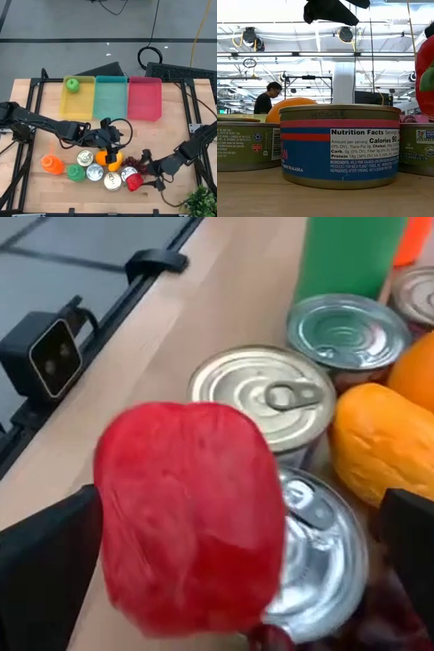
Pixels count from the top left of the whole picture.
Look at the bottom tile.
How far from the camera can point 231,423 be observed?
13.3cm

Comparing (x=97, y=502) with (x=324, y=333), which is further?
(x=324, y=333)

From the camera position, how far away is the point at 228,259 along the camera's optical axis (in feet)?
1.338

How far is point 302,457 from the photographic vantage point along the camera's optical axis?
8.65 inches

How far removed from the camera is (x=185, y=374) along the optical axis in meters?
0.300

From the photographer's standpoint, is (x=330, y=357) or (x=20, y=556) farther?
(x=330, y=357)

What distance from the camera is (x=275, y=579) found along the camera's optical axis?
0.123 m

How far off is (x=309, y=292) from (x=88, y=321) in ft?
0.604

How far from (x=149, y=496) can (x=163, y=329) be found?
23.9cm

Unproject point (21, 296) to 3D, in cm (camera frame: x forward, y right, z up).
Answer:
(185.2, -94.9, 66.2)

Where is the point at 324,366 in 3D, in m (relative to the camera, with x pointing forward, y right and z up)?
(0.259, 0.070, 0.044)

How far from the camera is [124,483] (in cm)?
12.8

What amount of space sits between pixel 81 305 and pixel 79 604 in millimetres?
266

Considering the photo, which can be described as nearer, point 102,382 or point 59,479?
point 59,479

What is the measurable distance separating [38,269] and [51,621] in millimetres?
2322

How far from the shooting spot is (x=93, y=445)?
0.257 m

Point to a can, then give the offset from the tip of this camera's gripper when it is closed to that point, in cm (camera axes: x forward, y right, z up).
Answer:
[321, 560], offset (6.7, 4.0, -3.8)

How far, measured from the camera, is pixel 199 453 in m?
0.127
